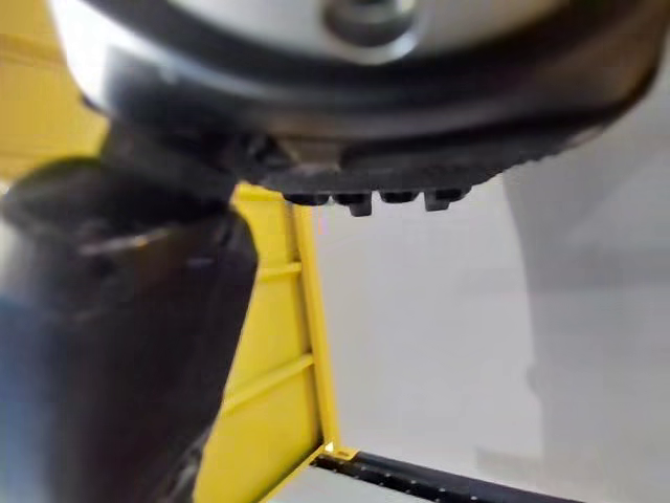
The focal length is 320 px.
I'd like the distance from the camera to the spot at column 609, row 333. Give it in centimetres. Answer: The depth is 19.7 centimetres.
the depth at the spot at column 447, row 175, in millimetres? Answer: Somewhere near 64 millimetres.
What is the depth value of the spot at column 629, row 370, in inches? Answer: Estimated at 7.6 inches.
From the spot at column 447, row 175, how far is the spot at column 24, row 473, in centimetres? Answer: About 9.0 centimetres.
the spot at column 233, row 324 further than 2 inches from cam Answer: yep
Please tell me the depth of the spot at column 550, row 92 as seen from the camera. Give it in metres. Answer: 0.047 metres from the camera.
